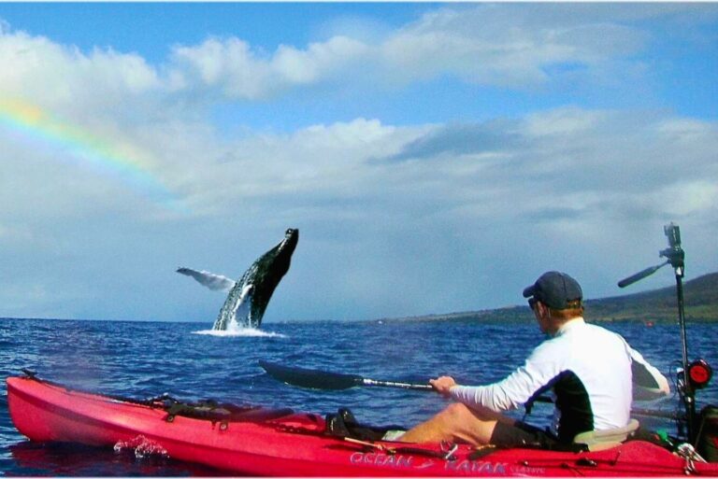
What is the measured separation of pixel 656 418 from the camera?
30.3 ft

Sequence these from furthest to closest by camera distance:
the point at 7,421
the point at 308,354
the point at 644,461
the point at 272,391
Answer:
the point at 308,354 → the point at 272,391 → the point at 7,421 → the point at 644,461

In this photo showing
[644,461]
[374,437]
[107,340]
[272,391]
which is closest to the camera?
[644,461]

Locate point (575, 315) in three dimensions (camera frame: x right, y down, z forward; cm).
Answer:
(178, 62, 649)

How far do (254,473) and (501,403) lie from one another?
2.63 metres

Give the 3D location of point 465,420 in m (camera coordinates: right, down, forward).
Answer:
(0.94, 1.61, 7.03)

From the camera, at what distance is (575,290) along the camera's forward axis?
6.49 metres

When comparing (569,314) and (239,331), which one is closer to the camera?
(569,314)

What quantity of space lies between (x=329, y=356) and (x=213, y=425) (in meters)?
15.6

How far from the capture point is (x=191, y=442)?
8.09m

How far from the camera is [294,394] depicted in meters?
13.1

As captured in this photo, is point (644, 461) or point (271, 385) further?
point (271, 385)

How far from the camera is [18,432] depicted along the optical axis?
970 cm

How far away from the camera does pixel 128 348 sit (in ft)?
78.8

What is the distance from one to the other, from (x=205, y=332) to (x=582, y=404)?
31.3m

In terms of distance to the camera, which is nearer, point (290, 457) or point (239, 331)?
point (290, 457)

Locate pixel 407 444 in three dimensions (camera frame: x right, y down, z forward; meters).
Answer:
(0.43, 1.84, 7.07)

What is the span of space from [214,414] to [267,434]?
92 cm

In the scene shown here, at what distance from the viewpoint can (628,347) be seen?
664cm

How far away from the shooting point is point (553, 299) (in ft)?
21.2

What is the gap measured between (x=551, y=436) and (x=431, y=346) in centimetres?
2580

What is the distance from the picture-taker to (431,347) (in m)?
31.6

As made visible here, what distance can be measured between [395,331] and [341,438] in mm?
56669
